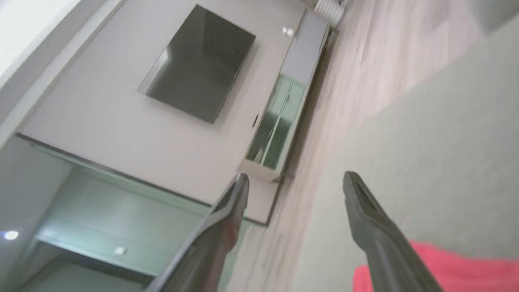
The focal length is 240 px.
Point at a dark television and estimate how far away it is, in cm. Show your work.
Position in the image: (198, 61)
Opposite edges: (166, 47), (234, 82)
Size in the image = √((234 - 166)² + (82 - 47)²) = 76 px
True size ≈ 72.4 cm
Distance = focal length · true size / size in the image = 240 · 72.4 / 76 = 228.6 cm
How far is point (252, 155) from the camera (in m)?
2.119
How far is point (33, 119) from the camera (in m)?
1.765
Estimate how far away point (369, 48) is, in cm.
168.3
